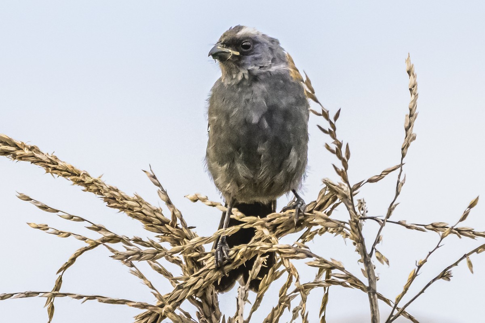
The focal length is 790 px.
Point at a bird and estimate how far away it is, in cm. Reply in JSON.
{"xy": [254, 137], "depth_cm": 52.4}
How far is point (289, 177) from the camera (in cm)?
54.0
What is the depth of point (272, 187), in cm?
54.5
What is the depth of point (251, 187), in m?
0.545
